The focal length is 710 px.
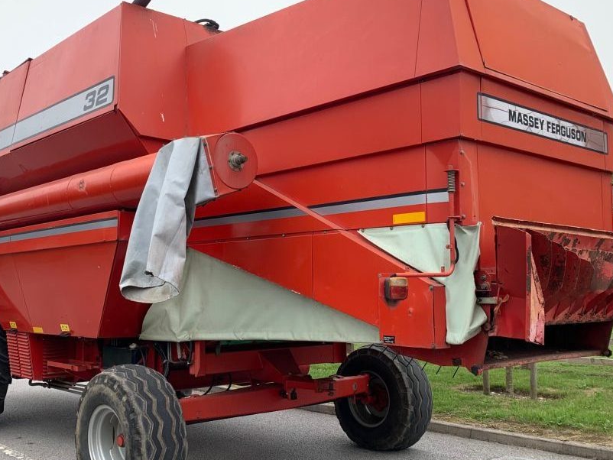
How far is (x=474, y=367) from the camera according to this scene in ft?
13.1

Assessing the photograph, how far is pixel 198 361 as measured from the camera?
519 centimetres

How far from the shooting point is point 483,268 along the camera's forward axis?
12.9 feet

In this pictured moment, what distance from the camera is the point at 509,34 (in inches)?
177

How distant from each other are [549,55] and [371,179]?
1.56 m

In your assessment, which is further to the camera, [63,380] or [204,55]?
[63,380]

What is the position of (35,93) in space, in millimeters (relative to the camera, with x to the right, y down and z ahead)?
(-2573, -1295, 6620)

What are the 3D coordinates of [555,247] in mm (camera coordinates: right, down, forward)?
(1373, 101, 3992)

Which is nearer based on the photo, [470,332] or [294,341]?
[470,332]

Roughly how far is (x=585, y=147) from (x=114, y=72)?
135 inches

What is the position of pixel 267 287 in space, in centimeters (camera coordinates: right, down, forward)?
(-26, 39, 480)

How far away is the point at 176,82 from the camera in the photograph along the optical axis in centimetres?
553

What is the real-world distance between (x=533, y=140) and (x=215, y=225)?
2218 mm

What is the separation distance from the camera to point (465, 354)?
400 centimetres

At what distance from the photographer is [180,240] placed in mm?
4397

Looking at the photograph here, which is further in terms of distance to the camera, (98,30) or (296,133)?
(98,30)

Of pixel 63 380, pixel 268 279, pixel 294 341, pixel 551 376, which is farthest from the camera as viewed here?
pixel 551 376

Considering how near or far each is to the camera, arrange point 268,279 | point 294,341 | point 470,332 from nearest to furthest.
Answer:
point 470,332, point 268,279, point 294,341

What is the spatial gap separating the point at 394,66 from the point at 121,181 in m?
2.13

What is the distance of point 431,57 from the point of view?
411 cm

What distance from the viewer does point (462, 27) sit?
4.14 m

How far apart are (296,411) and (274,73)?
193 inches

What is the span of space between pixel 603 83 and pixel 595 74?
112 mm
